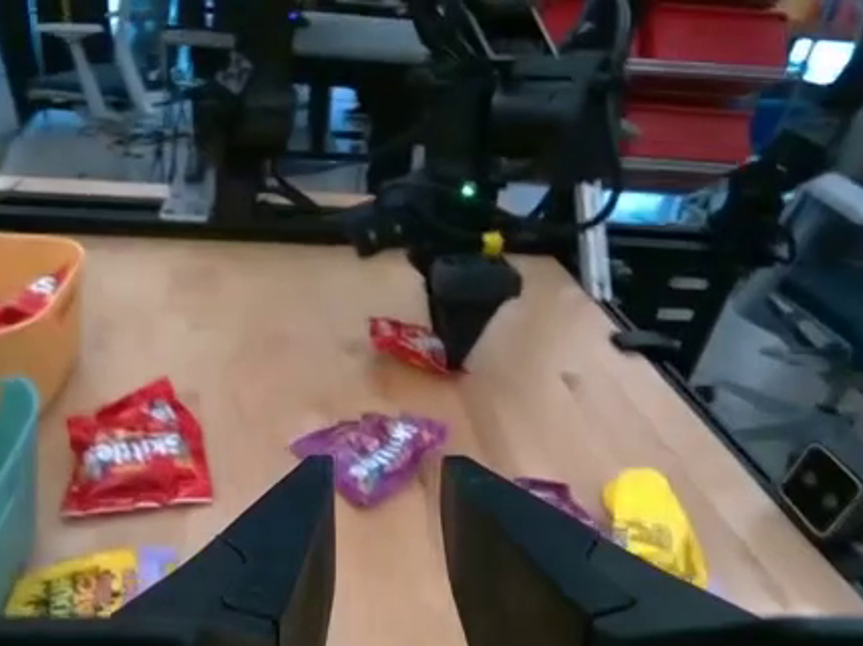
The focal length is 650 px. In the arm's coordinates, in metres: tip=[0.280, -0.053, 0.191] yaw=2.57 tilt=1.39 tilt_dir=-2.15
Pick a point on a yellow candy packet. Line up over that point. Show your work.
Yellow candy packet: at (654, 534)
Going straight down, the gripper lands: below the picture
Error right in the picture ≈ 0.172 m
Error up in the picture ≈ 0.175 m
Picture right, in the arm's axes = (cos(yaw), sin(yaw)) = (cos(2.57), sin(2.57)) = (-0.841, 0.541)
Picture up, in the arm's axes = (-sin(yaw), cos(yaw)) = (-0.541, -0.841)
Move = error right × picture right + error up × picture up = 0.172 × (-0.841, 0.541) + 0.175 × (-0.541, -0.841) = (-0.239, -0.054) m
Target = tip + move = (0.280, -0.053) + (-0.239, -0.054) = (0.041, -0.107) m
Length of the move = √((-0.239)² + (-0.054)²) = 0.245 m
Lined up before moving (within 0.02 m)? 0.245 ≥ 0.02, so no
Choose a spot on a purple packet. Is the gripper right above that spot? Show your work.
Purple packet: at (379, 445)
Going straight down, the gripper lands: below the picture
Error right in the picture ≈ 0.025 m
Error up in the picture ≈ 0.249 m
Picture right, in the arm's axes = (cos(yaw), sin(yaw)) = (cos(2.57), sin(2.57)) = (-0.841, 0.541)
Picture up, in the arm's axes = (-sin(yaw), cos(yaw)) = (-0.541, -0.841)
Move = error right × picture right + error up × picture up = 0.025 × (-0.841, 0.541) + 0.249 × (-0.541, -0.841) = (-0.156, -0.196) m
Target = tip + move = (0.280, -0.053) + (-0.156, -0.196) = (0.124, -0.249) m
Length of the move = √((-0.156)² + (-0.196)²) = 0.251 m
Lined up (within 0.02 m)? 0.251 ≥ 0.02, so no
